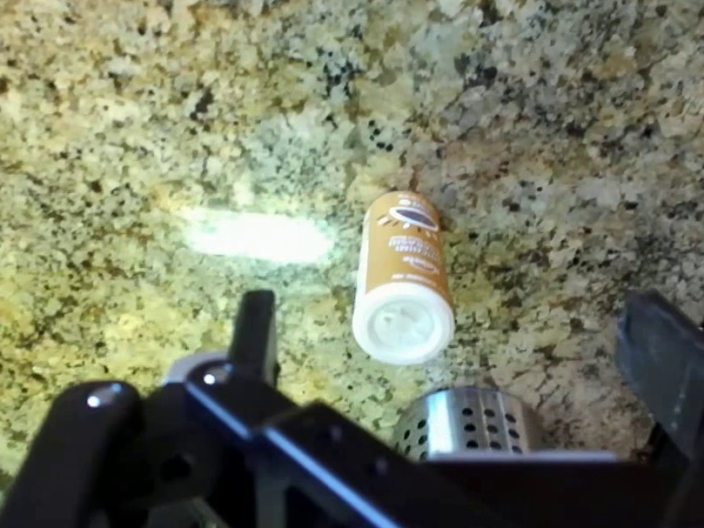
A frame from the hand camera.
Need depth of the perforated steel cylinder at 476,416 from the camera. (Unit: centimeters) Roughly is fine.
46
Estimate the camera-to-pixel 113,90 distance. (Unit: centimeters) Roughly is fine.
38
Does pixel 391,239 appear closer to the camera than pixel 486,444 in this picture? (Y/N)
Y
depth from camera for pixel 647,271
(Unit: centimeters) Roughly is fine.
43
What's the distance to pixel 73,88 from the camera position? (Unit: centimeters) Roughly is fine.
38
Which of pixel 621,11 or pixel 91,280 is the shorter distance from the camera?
pixel 621,11
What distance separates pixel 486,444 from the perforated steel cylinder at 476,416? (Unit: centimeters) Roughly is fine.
3
